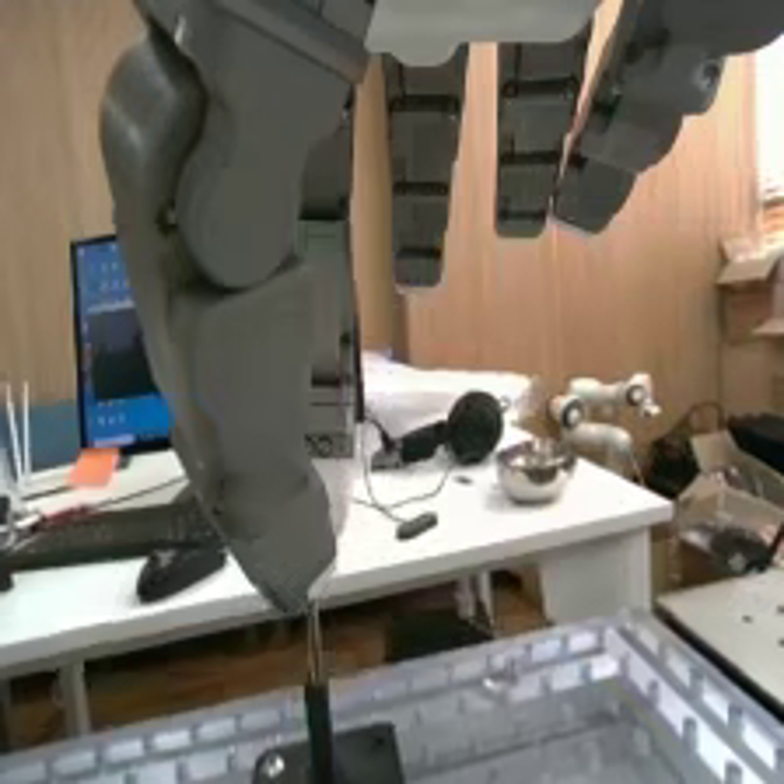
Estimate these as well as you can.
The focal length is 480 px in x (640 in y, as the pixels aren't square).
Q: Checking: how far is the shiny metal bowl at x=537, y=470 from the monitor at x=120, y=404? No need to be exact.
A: 76 cm
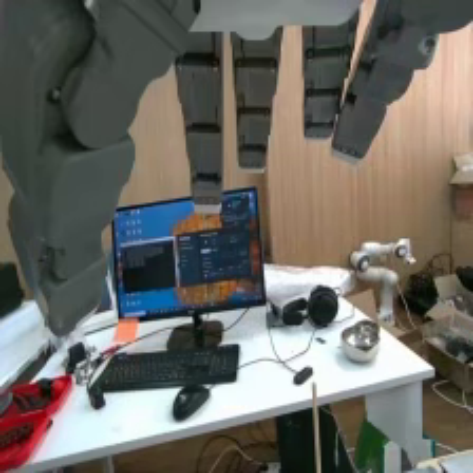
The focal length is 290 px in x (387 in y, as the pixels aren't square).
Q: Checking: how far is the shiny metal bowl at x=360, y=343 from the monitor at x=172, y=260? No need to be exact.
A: 65 cm
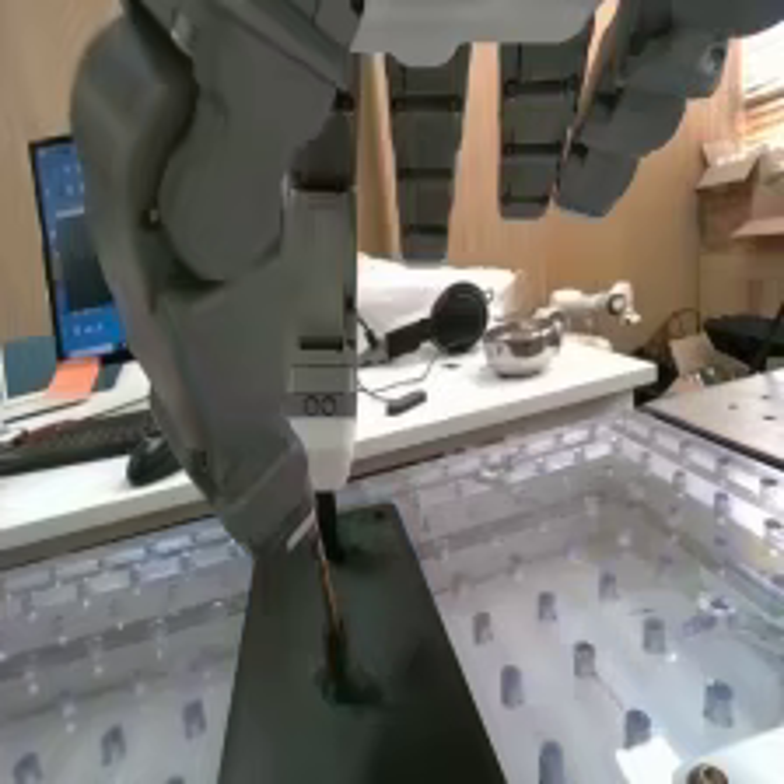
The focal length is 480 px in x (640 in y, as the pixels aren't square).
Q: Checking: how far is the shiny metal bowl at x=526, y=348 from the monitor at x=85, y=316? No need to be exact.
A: 78 cm
